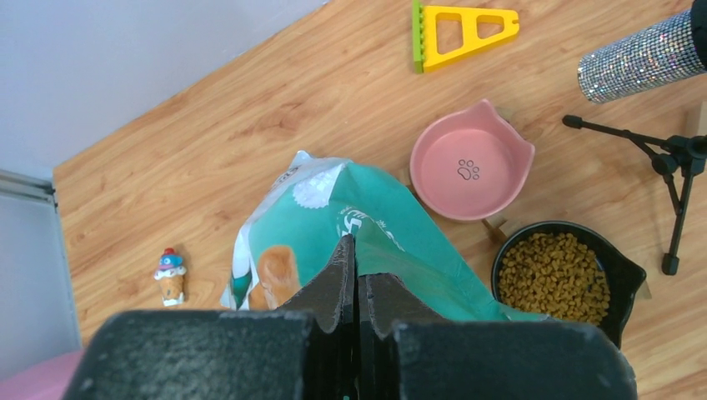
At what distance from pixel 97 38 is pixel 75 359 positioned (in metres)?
0.435

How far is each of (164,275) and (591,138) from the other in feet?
1.879

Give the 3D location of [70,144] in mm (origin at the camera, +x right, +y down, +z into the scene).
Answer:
(-492, -100, 604)

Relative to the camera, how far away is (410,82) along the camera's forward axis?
0.496m

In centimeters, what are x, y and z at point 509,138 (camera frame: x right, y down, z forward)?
(16.8, -7.3, 40.3)

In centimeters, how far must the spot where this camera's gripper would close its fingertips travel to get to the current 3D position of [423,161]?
30.7

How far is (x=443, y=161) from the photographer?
1.426 ft

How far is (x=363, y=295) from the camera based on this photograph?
88 mm

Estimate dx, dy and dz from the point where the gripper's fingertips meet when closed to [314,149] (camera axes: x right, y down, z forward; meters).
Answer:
(-0.063, -0.094, 0.362)

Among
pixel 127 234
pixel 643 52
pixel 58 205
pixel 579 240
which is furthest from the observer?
pixel 58 205

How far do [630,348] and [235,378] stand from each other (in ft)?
1.528

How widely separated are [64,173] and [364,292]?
751 millimetres

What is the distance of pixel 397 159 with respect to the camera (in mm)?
477

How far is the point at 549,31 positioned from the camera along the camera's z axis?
1.515ft

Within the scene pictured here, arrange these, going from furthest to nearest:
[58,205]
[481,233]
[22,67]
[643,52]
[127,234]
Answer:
1. [58,205]
2. [127,234]
3. [22,67]
4. [481,233]
5. [643,52]

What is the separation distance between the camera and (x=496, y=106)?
458mm

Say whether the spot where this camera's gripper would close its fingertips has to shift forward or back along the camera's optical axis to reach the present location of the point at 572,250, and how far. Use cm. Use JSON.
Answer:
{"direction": "forward", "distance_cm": 21.6}

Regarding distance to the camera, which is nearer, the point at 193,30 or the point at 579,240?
the point at 579,240

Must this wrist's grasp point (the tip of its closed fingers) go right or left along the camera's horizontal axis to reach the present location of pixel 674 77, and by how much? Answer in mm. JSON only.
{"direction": "right", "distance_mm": 193}

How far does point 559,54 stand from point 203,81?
52.9cm

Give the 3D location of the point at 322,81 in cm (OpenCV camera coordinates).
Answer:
(-5.6, -18.1, 53.2)

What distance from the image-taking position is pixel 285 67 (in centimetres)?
55.4

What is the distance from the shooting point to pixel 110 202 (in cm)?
58.6

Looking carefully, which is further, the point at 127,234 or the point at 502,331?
the point at 127,234

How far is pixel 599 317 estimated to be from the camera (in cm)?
35.5

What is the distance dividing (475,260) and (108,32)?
0.551 metres

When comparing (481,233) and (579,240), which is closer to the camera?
(579,240)
